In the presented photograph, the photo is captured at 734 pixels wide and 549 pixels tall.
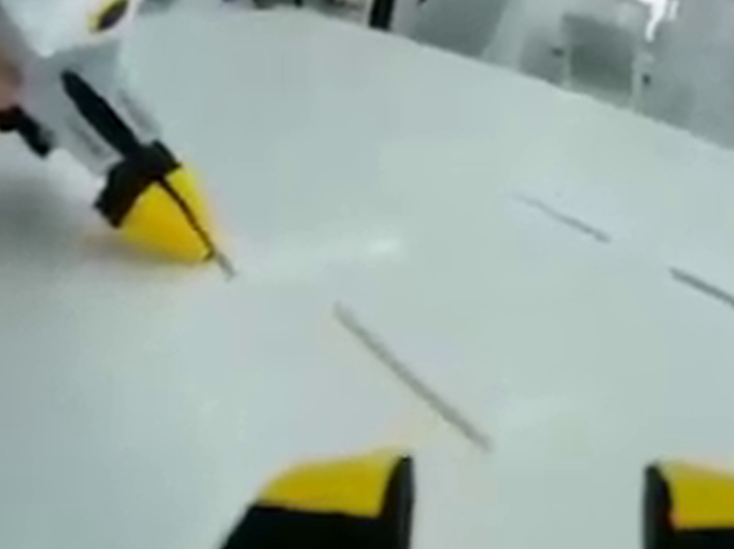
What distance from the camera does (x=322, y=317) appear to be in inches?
11.27

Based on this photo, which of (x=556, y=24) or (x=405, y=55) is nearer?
(x=405, y=55)

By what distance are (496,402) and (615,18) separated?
2.304 m

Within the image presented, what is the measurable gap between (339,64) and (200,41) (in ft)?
0.870

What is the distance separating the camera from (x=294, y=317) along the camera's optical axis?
0.935 ft

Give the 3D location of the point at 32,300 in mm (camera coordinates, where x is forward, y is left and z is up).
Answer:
(260, 165, -18)

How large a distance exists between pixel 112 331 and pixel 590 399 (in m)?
0.212

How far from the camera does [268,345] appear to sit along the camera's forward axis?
0.860ft

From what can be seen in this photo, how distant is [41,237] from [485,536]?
0.920 ft

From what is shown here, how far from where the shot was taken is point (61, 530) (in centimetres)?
15.8

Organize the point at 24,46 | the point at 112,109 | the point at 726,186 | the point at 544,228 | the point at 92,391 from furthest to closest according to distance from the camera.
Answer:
the point at 726,186, the point at 544,228, the point at 112,109, the point at 24,46, the point at 92,391

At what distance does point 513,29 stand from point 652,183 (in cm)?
212.8

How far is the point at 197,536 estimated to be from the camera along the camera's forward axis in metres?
0.169

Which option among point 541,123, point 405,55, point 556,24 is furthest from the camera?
point 556,24

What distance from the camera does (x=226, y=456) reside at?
0.659 ft

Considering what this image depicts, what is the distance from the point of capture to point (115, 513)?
0.170 m

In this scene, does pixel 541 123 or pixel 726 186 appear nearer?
pixel 726 186

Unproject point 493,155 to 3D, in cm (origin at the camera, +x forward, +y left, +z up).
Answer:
(56.4, -12.2, 11.6)

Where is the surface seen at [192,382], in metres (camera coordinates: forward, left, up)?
(0.233, 0.072, -0.044)

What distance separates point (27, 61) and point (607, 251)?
1.233 ft

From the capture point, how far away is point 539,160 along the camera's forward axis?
570 millimetres

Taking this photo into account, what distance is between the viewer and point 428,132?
609mm

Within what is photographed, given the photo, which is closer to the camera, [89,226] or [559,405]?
[559,405]
